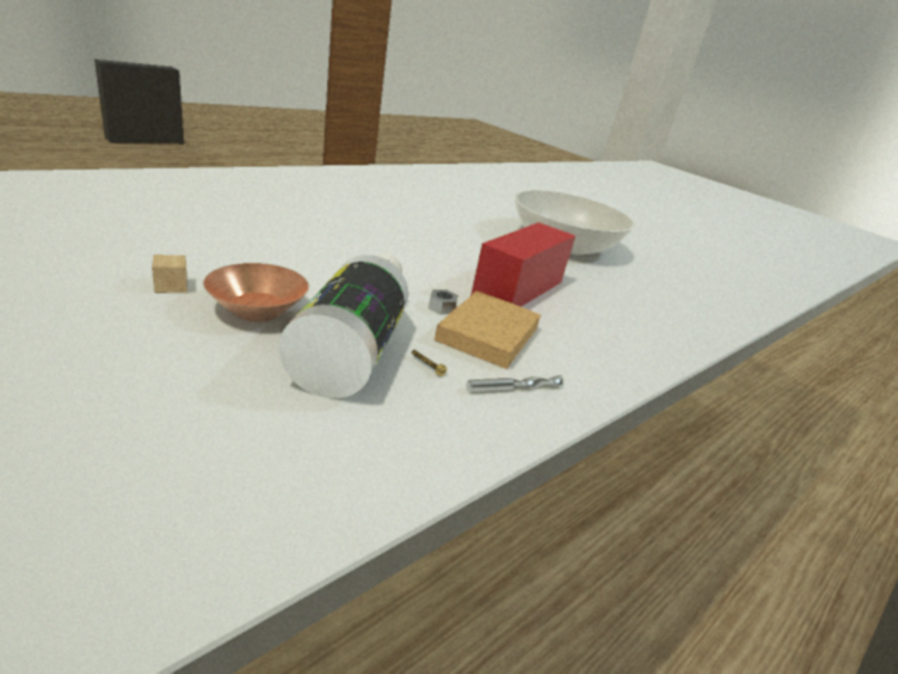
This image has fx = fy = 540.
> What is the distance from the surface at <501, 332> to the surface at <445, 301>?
approx. 6.9 cm
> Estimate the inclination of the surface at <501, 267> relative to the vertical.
approx. 0 degrees
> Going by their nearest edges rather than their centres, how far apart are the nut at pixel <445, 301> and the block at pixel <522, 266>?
approx. 3.4 cm
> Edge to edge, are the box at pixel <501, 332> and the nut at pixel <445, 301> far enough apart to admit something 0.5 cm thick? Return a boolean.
true
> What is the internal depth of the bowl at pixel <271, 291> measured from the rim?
approx. 2.0 cm
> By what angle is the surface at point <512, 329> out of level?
approx. 0 degrees
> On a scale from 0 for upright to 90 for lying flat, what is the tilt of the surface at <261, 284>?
approx. 43 degrees
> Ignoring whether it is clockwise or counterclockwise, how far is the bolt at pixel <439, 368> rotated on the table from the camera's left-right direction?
approx. 42 degrees
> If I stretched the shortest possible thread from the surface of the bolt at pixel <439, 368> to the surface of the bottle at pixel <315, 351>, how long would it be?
approx. 2.1 cm
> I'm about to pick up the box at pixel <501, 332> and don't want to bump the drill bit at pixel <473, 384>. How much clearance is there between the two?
approx. 2.0 cm
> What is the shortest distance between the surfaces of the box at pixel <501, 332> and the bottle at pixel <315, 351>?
approx. 2.9 cm
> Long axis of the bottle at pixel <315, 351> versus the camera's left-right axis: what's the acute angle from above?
approx. 81 degrees
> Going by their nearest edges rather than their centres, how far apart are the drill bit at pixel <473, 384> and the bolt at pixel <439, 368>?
approx. 2.0 cm
